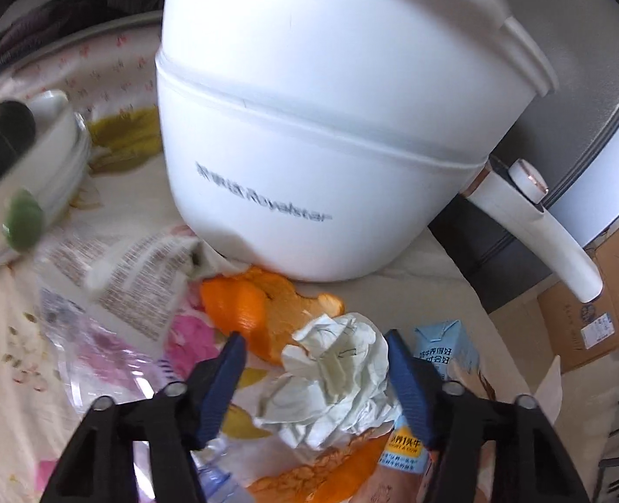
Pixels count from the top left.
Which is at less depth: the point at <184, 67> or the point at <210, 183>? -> The point at <184, 67> is nearer.
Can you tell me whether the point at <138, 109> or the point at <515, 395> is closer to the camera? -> Going with the point at <515, 395>.
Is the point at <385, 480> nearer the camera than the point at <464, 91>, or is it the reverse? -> The point at <464, 91>.
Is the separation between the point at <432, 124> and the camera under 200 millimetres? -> Yes.
